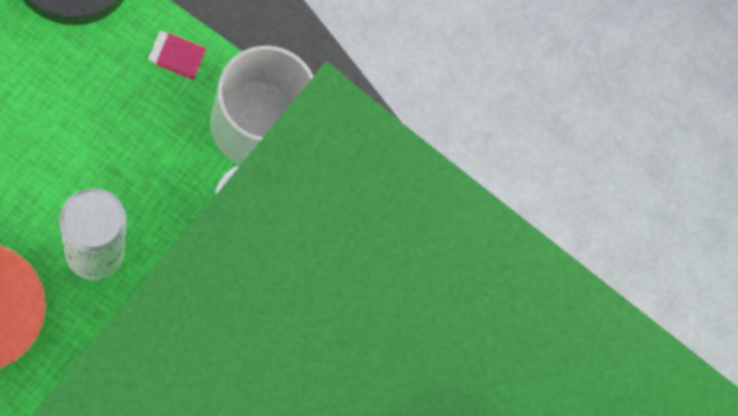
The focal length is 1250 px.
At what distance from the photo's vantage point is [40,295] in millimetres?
1080

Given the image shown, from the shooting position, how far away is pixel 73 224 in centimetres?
98.8

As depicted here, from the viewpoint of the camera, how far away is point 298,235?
0.601 metres

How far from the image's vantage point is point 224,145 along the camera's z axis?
1144 millimetres

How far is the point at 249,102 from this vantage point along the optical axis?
1.178 metres

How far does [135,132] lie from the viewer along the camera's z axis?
3.785 ft

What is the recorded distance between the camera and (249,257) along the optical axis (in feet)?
1.949

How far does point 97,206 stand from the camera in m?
0.996
